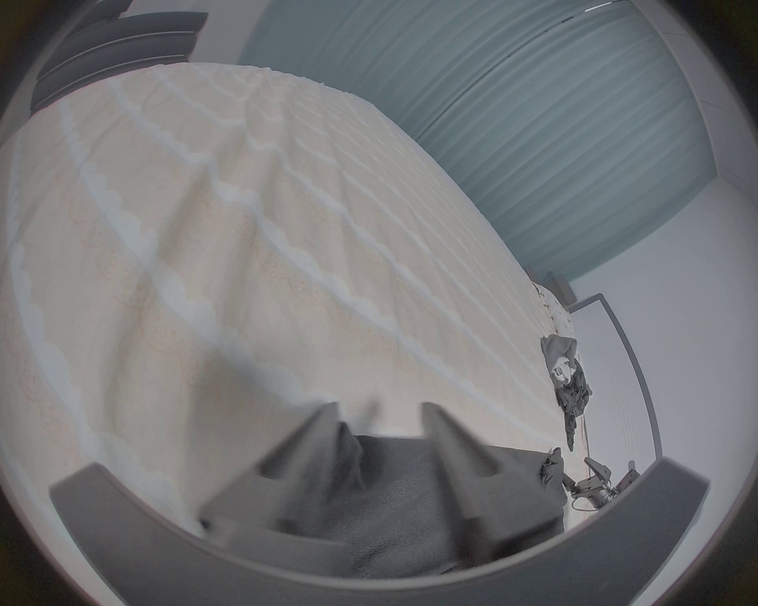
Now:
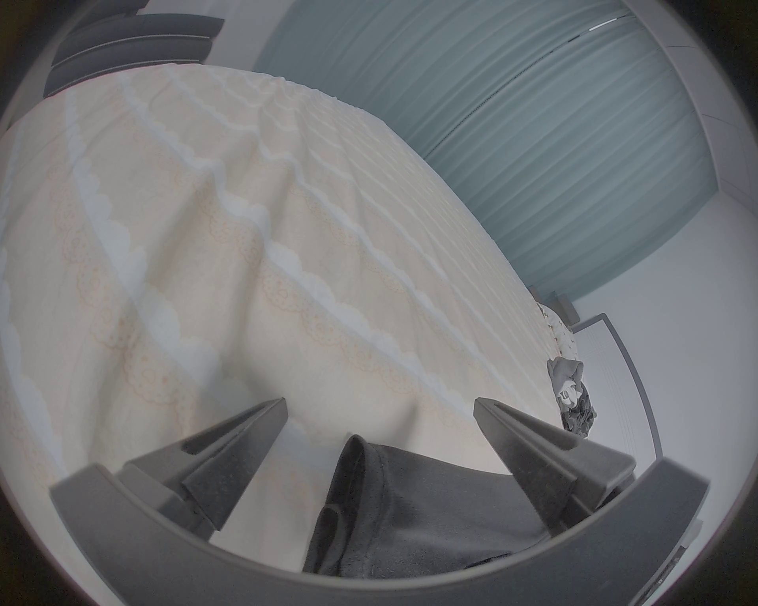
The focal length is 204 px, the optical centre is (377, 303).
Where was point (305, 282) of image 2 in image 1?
[291, 254]
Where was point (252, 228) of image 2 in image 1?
[244, 210]
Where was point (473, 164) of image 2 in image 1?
[466, 144]
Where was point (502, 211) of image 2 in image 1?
[497, 191]
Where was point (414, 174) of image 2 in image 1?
[403, 156]
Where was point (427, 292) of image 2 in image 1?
[409, 264]
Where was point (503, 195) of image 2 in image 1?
[498, 175]
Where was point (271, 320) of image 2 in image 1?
[262, 285]
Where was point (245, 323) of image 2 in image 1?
[240, 287]
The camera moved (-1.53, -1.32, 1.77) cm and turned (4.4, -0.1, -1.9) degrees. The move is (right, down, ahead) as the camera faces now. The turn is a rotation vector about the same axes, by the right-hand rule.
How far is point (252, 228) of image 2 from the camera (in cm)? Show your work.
Same point in image 1: (244, 210)
Lens distortion: too large to triangulate
Depth by eye ≈ 10.5 cm
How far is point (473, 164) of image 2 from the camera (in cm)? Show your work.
Same point in image 1: (466, 144)
Lens distortion: too large to triangulate
Depth by eye ≈ 112.0 cm
